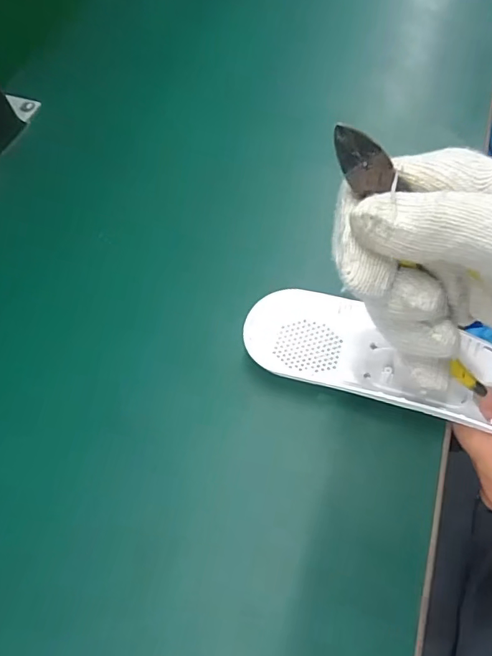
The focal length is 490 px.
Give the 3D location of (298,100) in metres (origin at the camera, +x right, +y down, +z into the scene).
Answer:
(0.088, -0.370, 0.774)

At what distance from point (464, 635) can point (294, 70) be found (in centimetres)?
74.3

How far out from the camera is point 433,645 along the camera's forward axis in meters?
0.372

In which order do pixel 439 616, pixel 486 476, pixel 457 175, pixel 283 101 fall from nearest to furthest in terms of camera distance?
pixel 457 175
pixel 486 476
pixel 439 616
pixel 283 101

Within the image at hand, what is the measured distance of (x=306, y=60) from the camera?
73.8 cm

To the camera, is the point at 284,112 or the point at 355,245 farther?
the point at 284,112

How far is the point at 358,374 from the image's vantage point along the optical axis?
0.270 meters

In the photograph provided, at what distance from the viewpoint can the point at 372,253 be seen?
0.646 feet

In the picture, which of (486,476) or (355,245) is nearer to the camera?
(355,245)

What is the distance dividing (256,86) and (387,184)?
629 mm

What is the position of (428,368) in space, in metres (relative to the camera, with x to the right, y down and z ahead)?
(0.088, 0.019, 0.227)

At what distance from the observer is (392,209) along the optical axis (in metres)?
0.189

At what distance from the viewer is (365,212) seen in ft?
0.613

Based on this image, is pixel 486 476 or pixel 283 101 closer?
pixel 486 476

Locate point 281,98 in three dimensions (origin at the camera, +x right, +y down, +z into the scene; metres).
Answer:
(0.061, -0.368, 0.764)

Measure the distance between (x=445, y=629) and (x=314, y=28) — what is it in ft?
2.507

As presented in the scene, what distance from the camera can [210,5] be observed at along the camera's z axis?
25.76 inches

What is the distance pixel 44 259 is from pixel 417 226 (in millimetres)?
475

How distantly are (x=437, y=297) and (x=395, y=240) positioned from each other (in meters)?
0.033

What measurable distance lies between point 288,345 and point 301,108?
624 mm

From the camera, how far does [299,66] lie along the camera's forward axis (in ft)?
2.430

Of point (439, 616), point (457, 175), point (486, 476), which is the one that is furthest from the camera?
point (439, 616)

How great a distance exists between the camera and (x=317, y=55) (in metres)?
0.747
